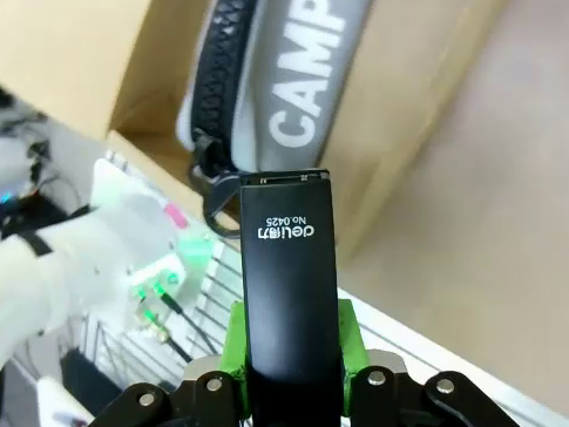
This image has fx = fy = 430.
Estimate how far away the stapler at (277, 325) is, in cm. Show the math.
Physical size ≈ 2.6 cm
Edge pixels: (245, 328), (337, 322)
Size in the image = √((337 - 245)² + (328 - 322)²) = 92 px
Depth = focal length · physical size / size in the image = 430 · 2.6 / 92 = 12.2 cm
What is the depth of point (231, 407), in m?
0.095
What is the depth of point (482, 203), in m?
0.258
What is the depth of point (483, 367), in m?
0.279
